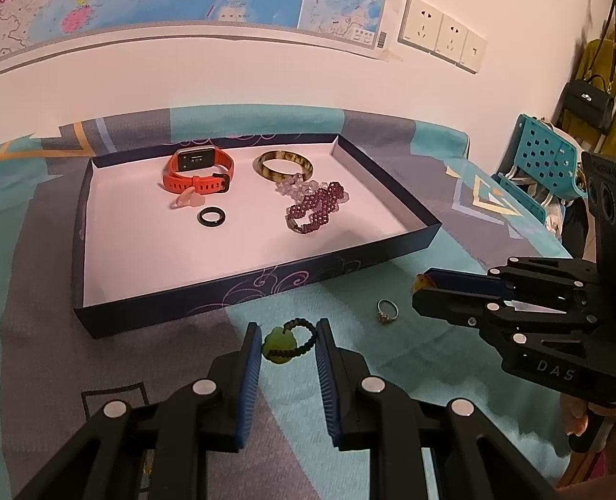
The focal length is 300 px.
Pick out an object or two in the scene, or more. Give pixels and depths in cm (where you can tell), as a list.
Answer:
- silver ring (386, 311)
- brown bangle (284, 165)
- orange watch (200, 168): 29.1 cm
- dark blue tray (235, 282): 17.0 cm
- purple bead bracelet (315, 207)
- black cord (313, 331)

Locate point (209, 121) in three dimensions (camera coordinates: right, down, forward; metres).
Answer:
(-0.119, -0.161, 0.331)

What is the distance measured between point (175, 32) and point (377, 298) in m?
0.354

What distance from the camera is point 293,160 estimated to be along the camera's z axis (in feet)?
1.127

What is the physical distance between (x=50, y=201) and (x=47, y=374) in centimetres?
18.4

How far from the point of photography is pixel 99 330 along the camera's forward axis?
0.456 feet

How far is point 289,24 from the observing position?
1.000 feet

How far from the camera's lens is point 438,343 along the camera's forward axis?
0.656 ft

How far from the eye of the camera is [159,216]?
0.228 m

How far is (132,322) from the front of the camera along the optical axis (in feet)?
0.491

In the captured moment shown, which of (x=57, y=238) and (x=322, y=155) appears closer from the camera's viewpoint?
(x=57, y=238)

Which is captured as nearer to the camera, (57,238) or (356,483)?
(356,483)

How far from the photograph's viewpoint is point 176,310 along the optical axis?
0.530ft

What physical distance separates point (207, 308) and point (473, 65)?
66.6cm

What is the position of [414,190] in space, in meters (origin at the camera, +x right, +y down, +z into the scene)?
(0.138, -0.076, 0.362)

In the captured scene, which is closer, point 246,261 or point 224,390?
point 224,390

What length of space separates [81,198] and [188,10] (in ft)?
0.803

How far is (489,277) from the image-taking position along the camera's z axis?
0.159 metres
